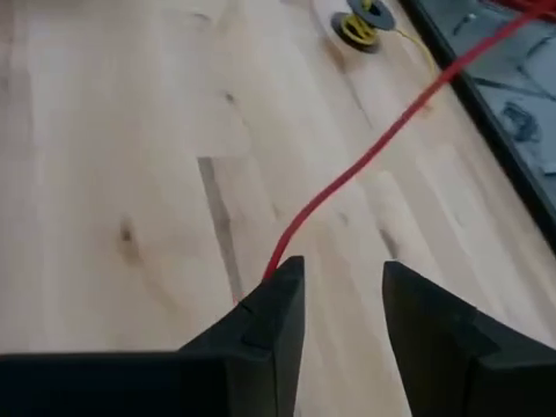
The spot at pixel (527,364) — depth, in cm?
4.5 cm from the camera.
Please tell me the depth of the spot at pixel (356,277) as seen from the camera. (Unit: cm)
I'd estimate 26.4 cm.
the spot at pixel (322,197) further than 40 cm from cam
Nope
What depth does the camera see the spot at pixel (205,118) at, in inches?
Around 11.1 in.
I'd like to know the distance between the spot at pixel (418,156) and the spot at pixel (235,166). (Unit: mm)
It's about 197 mm.
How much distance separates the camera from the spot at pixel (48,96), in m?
0.244 m from the camera.
